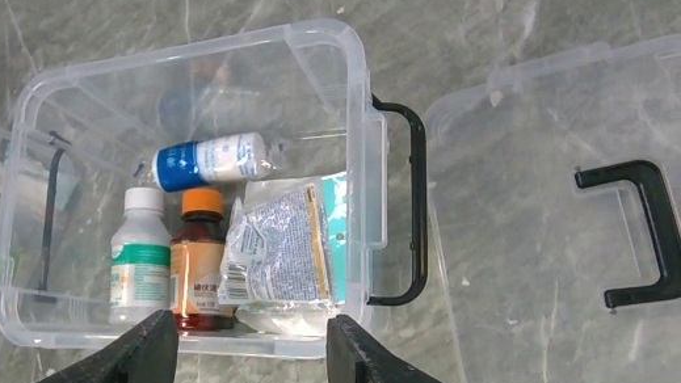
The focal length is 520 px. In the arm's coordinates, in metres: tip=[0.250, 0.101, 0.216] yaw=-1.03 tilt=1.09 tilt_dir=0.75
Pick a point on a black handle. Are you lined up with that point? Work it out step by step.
Black handle: at (647, 177)
Spot straight below the gripper: (384, 336)
Gap right in the picture: about 0.150 m
Gap up in the picture: about 0.084 m
Picture right, in the arm's axes = (cos(yaw), sin(yaw)) = (cos(-1.03), sin(-1.03)) = (0.515, -0.857)
Picture up, in the arm's axes = (-sin(yaw), cos(yaw)) = (0.857, 0.515)
Move = gap right * picture right + gap up * picture up = 0.150 * (0.515, -0.857) + 0.084 * (0.857, 0.515) = (0.149, -0.085) m
New position = tip + move = (0.250, 0.101) + (0.149, -0.085) = (0.399, 0.016) m
Length of the move = sqrt(0.149^2 + (-0.085)^2) = 0.172 m
Lined up (within 0.02 m)? 0.172 >= 0.02, so no
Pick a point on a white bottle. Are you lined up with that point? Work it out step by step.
White bottle: at (139, 249)
Spot straight below the gripper: (384, 336)
Gap right in the picture: about -0.160 m
Gap up in the picture: about 0.060 m
Picture right, in the arm's axes = (cos(yaw), sin(yaw)) = (cos(-1.03), sin(-1.03)) = (0.515, -0.857)
Picture up, in the arm's axes = (-sin(yaw), cos(yaw)) = (0.857, 0.515)
Move = gap right * picture right + gap up * picture up = -0.160 * (0.515, -0.857) + 0.060 * (0.857, 0.515) = (-0.031, 0.168) m
New position = tip + move = (0.250, 0.101) + (-0.031, 0.168) = (0.219, 0.269) m
Length of the move = sqrt((-0.031)^2 + 0.168^2) = 0.171 m
Lined up (within 0.02 m)? 0.171 >= 0.02, so no
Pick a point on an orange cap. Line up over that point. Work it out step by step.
Orange cap: at (201, 200)
Spot straight below the gripper: (384, 336)
Gap right in the picture: about -0.117 m
Gap up in the picture: about 0.093 m
Picture right, in the arm's axes = (cos(yaw), sin(yaw)) = (cos(-1.03), sin(-1.03)) = (0.515, -0.857)
Picture up, in the arm's axes = (-sin(yaw), cos(yaw)) = (0.857, 0.515)
Move = gap right * picture right + gap up * picture up = -0.117 * (0.515, -0.857) + 0.093 * (0.857, 0.515) = (0.019, 0.148) m
New position = tip + move = (0.250, 0.101) + (0.019, 0.148) = (0.269, 0.249) m
Length of the move = sqrt(0.019^2 + 0.148^2) = 0.149 m
Lined up before the move (within 0.02 m)? 0.149 >= 0.02, so no
